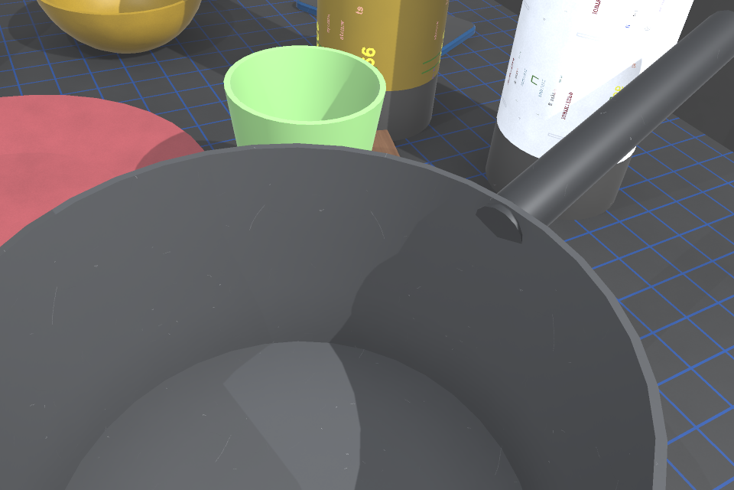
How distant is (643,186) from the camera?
457mm

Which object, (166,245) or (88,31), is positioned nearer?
(166,245)

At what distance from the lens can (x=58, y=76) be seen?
0.51 m

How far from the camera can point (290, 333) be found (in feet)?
1.07

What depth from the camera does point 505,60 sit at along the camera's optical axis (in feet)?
1.92

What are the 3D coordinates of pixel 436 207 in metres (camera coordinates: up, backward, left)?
(0.015, -0.262, -0.027)

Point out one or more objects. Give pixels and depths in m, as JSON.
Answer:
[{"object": "bowl", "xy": [121, 26], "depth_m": 0.500}]

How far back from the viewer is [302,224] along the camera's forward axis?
11.18 inches

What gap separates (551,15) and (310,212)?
0.583ft

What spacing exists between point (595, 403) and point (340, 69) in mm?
225

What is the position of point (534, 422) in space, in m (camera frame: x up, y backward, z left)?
(-0.069, -0.264, -0.065)

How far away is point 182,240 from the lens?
27.0 cm

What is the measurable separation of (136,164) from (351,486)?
251mm

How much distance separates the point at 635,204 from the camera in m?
0.44

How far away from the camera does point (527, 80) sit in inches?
15.13

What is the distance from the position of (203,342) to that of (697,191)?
344 millimetres

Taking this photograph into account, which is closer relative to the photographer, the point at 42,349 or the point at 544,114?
the point at 42,349

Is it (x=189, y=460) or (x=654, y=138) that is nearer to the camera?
(x=189, y=460)
